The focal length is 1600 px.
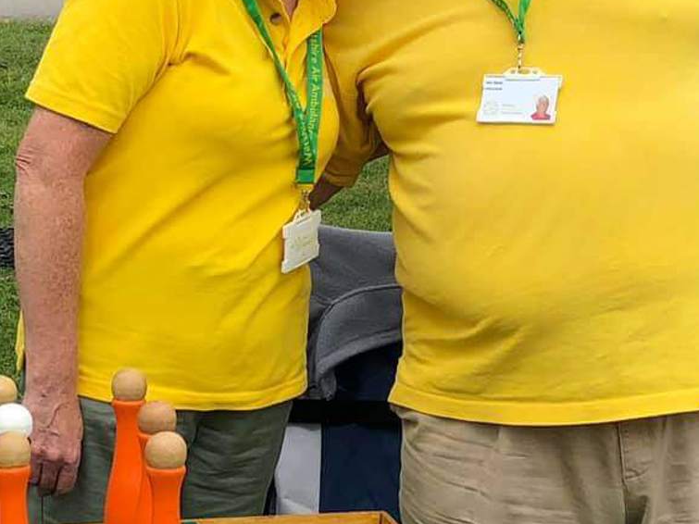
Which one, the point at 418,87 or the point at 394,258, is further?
the point at 394,258

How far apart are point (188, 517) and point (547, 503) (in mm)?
503

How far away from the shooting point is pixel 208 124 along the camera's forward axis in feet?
6.85

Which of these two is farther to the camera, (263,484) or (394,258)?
(394,258)

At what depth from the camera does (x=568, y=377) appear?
6.93ft

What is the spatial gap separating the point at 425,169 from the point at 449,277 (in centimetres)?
15

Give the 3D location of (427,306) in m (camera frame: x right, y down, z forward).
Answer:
(0.11, 0.06, 2.21)

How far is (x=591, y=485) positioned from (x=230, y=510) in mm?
518

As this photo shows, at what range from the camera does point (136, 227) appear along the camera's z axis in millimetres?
2114

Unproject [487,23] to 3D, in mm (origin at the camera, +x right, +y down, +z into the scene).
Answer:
(176, -307, 2088)

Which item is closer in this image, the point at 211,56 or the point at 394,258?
the point at 211,56

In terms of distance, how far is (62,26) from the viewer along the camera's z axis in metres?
2.05

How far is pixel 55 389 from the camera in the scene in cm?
210

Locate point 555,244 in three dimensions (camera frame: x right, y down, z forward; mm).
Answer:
(260, -22, 2061)

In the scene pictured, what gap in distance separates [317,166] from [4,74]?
6622 mm

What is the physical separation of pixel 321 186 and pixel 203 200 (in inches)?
11.8

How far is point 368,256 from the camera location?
3.00 m

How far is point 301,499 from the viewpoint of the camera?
2886 millimetres

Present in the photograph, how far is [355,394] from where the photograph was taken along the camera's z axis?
113 inches

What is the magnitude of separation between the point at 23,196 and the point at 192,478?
493mm

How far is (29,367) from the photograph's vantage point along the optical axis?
6.89 feet
